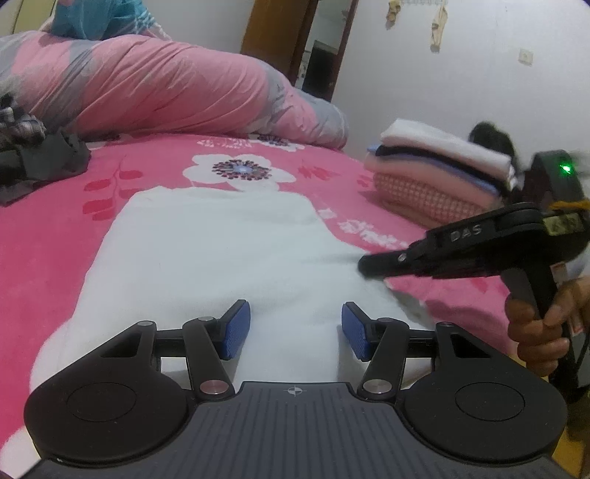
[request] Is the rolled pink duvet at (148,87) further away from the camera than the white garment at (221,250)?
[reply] Yes
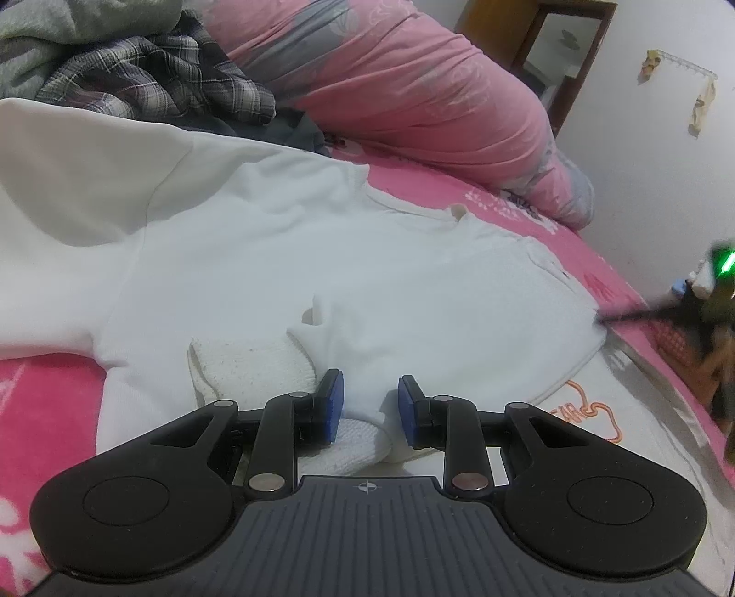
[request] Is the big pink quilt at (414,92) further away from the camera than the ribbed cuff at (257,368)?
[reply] Yes
